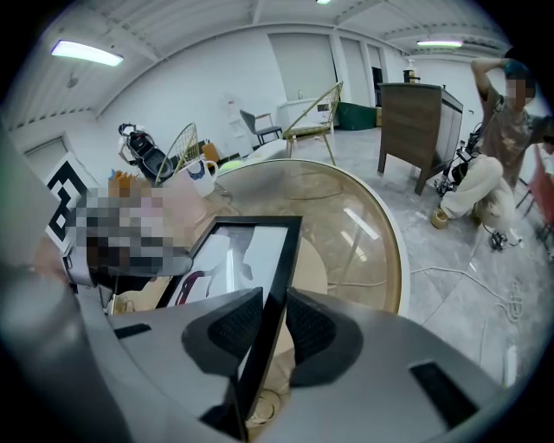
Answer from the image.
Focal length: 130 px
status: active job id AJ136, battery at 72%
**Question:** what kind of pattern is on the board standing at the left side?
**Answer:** it has a blocky black and white pattern, like a printed marker.

**Question:** Out of the spot at pixel <331, 137> and the spot at pixel <265, 223>, which is closer in?
**Answer:** Closer: the spot at pixel <265, 223>

**Question:** Is the spot at pixel <258, 233> nearer to the camera than the white mug near <202, 172>, or the other way round?
**Answer:** It's the spot at pixel <258, 233>.

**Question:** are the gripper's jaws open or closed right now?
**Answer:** slightly open, with a narrow gap

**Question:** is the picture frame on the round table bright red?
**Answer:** no, the frame is black.

**Question:** Is the spot at pixel <388, 196> farther from the camera than the spot at pixel <368, 135>, or is it the other way around?
**Answer:** Probably the spot at pixel <368, 135>.

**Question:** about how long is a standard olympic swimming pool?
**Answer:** 50 metres

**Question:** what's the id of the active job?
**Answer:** the active job id is AJ136.

